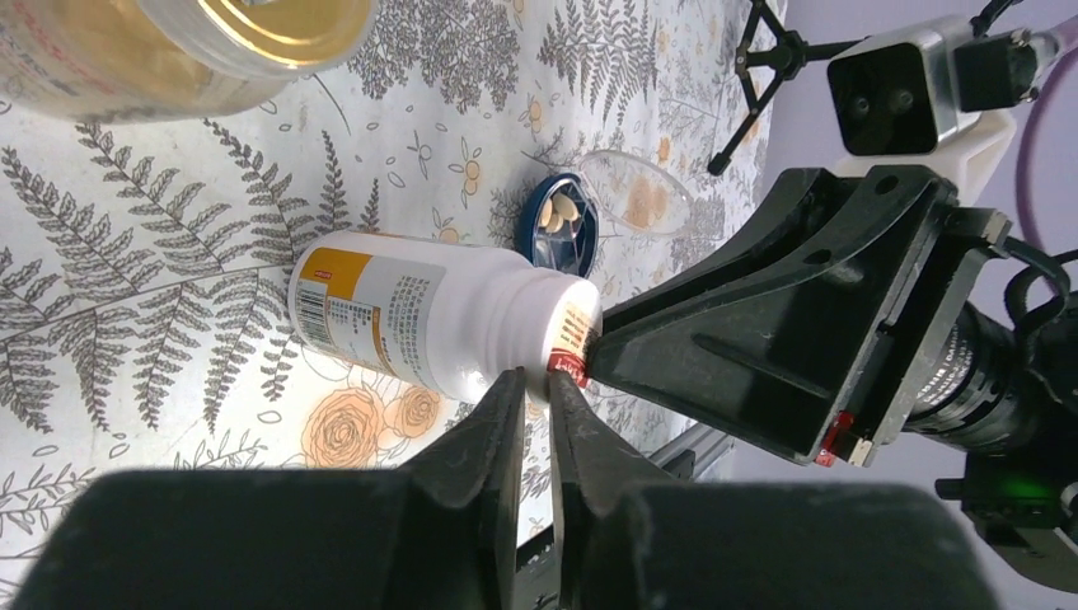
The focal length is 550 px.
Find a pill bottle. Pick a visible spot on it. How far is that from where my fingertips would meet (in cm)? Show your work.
Where the fingertips would meet: at (533, 379), depth ≈ 14.9 cm
Pill bottle: at (443, 314), depth ≈ 15.7 cm
Forward = object depth - fingertip depth = 15.7 - 14.9 = 0.8 cm
Right of the fingertips ≈ -2.6 cm
Down from the fingertips ≈ -1.8 cm
Straight-line distance = √(forward² + right² + down²) = √(0.8² + (-2.6)² + (-1.8)²) = 3.3 cm
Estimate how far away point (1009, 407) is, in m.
0.207
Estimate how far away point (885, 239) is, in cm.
17.1
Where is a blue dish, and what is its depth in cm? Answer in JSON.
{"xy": [559, 250], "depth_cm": 32.6}
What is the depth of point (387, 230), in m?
0.229
